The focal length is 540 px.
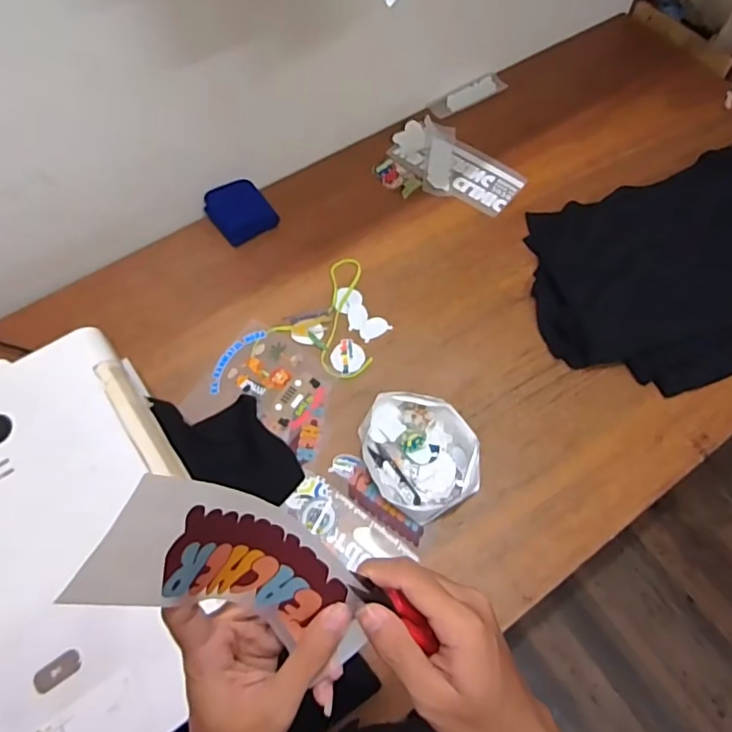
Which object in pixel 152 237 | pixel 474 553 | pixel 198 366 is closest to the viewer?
pixel 474 553

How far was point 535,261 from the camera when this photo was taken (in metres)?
1.04

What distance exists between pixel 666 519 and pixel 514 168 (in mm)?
1163

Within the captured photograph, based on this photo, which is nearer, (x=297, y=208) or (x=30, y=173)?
(x=30, y=173)

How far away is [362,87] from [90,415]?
32.56 inches

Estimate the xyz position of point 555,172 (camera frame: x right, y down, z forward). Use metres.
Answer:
(0.405, -0.413, 1.154)

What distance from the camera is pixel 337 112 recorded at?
1098 mm

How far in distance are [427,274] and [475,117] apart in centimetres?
46.5

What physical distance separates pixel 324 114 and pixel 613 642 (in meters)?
1.53

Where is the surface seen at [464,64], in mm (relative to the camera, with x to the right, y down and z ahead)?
(222, -680, 1218)

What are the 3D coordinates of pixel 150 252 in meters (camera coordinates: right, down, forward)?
(-0.418, -0.221, 1.046)

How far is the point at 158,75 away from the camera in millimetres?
902

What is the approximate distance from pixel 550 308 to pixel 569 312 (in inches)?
1.59

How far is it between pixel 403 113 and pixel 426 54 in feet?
0.40

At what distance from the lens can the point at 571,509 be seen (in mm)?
836

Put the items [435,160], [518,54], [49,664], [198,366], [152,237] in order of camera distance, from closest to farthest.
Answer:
[49,664]
[198,366]
[152,237]
[435,160]
[518,54]

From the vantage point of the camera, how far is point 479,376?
3.074ft

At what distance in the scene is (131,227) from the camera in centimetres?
102.5

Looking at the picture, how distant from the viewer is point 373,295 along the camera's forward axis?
39.34 inches

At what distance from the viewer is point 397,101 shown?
46.26 inches

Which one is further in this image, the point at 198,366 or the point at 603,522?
the point at 198,366

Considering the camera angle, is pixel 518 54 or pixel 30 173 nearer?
pixel 30 173

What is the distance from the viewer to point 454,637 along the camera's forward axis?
293 mm
